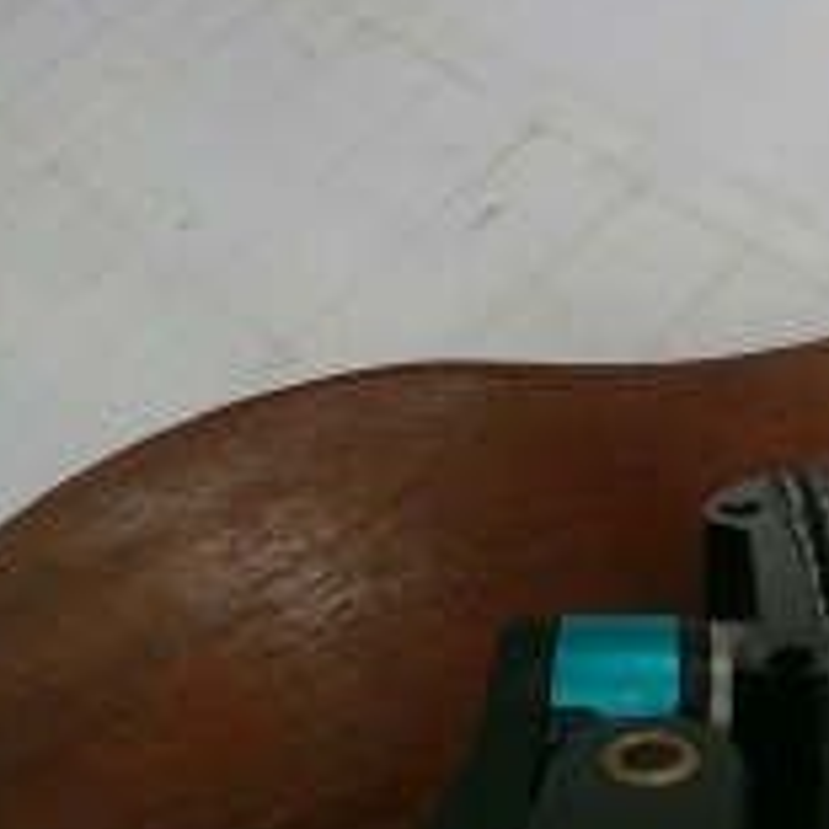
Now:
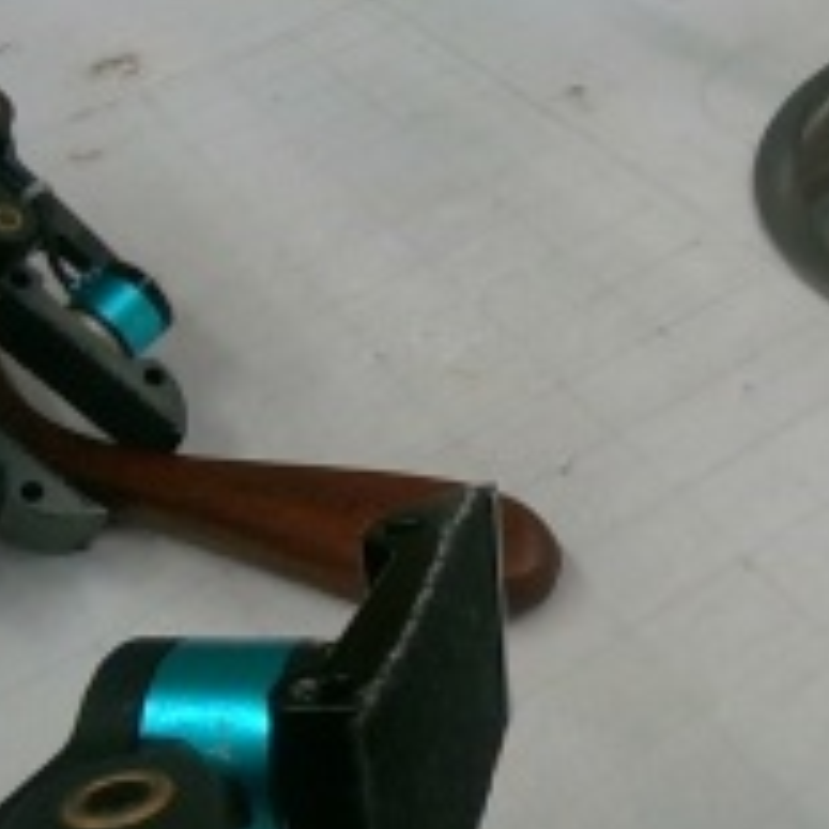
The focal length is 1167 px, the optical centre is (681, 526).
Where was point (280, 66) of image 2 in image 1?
out of view
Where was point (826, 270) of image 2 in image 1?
out of view
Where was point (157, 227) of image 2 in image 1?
out of view
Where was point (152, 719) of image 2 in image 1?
on the gripper
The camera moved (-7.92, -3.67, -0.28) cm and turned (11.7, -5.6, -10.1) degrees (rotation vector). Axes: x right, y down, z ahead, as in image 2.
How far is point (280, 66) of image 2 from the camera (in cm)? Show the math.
In image 1: out of view, so can't triangulate
Estimated depth ≈ 34.0 cm
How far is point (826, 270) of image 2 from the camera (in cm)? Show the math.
In image 1: out of view, so can't triangulate
Estimated depth ≈ 23.8 cm
